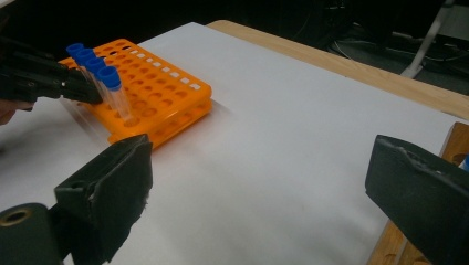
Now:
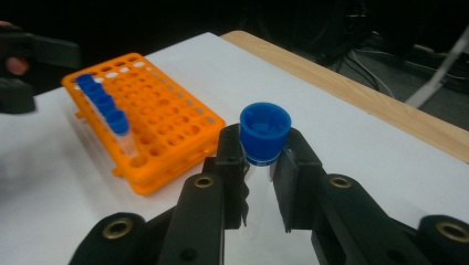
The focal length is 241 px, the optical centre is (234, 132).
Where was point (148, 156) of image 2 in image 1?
[140, 117]
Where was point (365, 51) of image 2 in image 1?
[348, 41]
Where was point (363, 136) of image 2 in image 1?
[340, 95]
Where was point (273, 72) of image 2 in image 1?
[255, 50]
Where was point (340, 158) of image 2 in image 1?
[320, 114]
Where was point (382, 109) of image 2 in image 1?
[358, 75]
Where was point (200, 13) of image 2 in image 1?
[185, 14]
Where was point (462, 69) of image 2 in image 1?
[441, 51]
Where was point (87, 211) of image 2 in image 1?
hidden
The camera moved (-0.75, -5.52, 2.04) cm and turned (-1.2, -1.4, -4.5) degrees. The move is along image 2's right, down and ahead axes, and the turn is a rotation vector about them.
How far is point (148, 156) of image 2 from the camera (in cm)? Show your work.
Same point in image 1: (140, 117)
Lens distortion: small
With the camera's turn undone = (140, 117) rotated by (1.2, 1.4, 4.5) degrees = (148, 105)
Parallax in y = 105 - 156 = -51 px
Pixels from centre = 105 - 132 = -27 px
Depth = (focal length * move down - pixels from centre * move ahead) / parallax = (241 * (-5.52) - (-27) * 2.04) / (-51) = (-1330.32 - (-55.08)) / (-51) = -1275.24 / (-51) = 25.0 cm
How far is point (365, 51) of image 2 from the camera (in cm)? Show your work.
Same point in image 1: (348, 41)
Lens distortion: small
With the camera's turn undone = (348, 41) rotated by (1.2, 1.4, 4.5) degrees = (363, 44)
Parallax in y = 44 - 51 = -7 px, too small to triangulate
Estimated depth: about 173.8 cm
